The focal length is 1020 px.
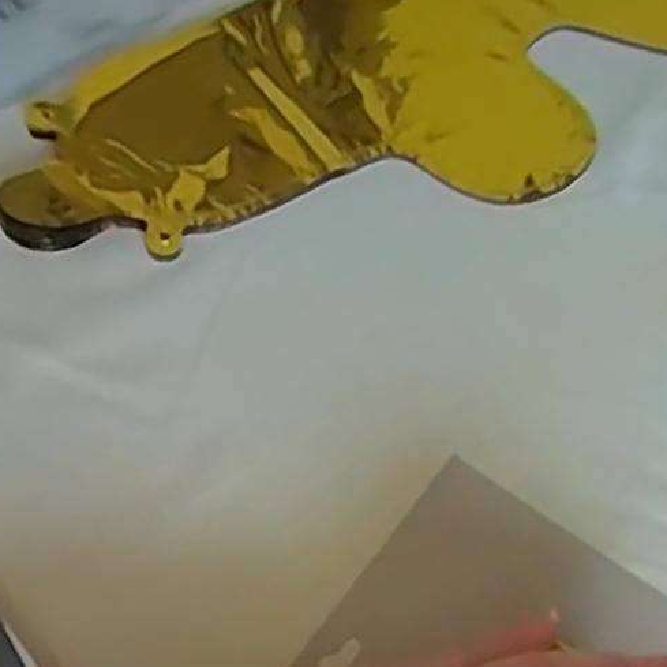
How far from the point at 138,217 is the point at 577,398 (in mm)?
204

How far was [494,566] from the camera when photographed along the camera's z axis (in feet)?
1.229

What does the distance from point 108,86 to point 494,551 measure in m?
0.276

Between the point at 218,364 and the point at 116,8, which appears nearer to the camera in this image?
the point at 218,364

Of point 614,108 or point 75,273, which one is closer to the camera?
point 75,273

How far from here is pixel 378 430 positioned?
0.399 m

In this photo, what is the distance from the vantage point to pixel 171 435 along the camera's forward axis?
389 millimetres

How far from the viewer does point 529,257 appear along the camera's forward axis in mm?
454

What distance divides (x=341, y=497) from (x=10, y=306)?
0.524 ft

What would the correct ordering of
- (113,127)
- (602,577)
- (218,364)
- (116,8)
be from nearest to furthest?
(602,577) → (218,364) → (113,127) → (116,8)

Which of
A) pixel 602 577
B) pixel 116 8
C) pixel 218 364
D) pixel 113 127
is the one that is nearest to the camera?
pixel 602 577

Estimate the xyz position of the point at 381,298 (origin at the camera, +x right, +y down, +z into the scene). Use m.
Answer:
(0.020, -0.015, 0.435)

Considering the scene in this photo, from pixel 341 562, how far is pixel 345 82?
25.0cm

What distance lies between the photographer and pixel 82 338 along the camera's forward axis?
417 mm

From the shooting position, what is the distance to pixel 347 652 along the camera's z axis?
0.354m

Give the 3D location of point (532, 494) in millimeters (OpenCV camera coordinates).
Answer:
(77, 62, 391)

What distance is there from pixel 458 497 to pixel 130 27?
0.970 feet

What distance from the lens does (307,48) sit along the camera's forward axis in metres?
0.516

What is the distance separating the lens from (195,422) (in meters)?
0.394

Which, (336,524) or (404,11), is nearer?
(336,524)

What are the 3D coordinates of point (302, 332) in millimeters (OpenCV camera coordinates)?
(-13, -1, 421)

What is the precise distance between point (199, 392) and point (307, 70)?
0.191 metres

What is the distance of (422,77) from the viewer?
51.8 centimetres
